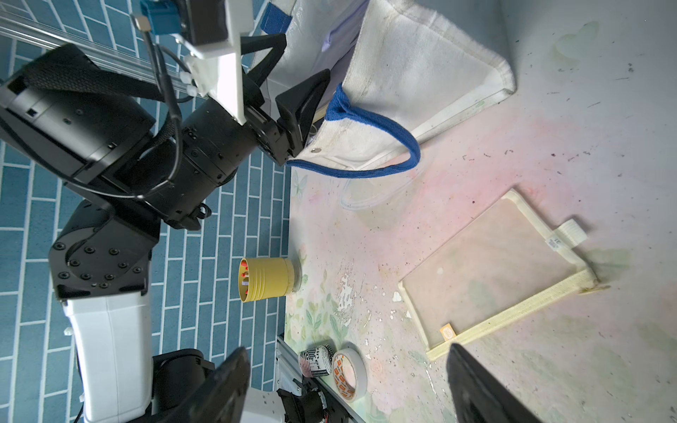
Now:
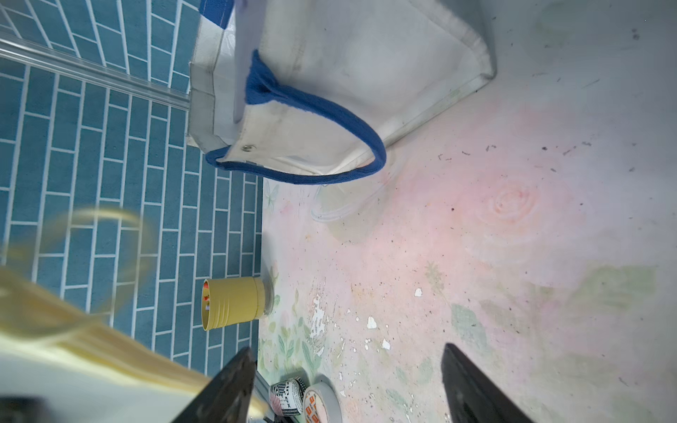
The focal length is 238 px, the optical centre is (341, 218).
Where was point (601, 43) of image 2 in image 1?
[604, 72]
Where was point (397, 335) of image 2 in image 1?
[420, 306]
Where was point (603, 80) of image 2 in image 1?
[603, 103]
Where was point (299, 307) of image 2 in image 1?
[328, 285]
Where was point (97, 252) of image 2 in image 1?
hidden
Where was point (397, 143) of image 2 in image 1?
[425, 143]
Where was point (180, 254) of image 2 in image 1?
[219, 235]
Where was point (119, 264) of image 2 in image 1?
[170, 242]
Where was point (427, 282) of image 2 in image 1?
[448, 262]
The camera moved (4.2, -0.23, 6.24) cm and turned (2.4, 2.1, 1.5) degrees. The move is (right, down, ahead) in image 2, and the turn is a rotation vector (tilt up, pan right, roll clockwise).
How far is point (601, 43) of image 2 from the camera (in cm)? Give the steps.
Same point in image 1: (604, 72)
Lens distortion: small, but non-square pixels can throw off triangulation
Depth by eye ≈ 18.9 cm
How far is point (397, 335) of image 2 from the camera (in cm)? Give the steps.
Same point in image 1: (420, 306)
Lens distortion: small, but non-square pixels can throw off triangulation
Depth by eye ≈ 32.6 cm
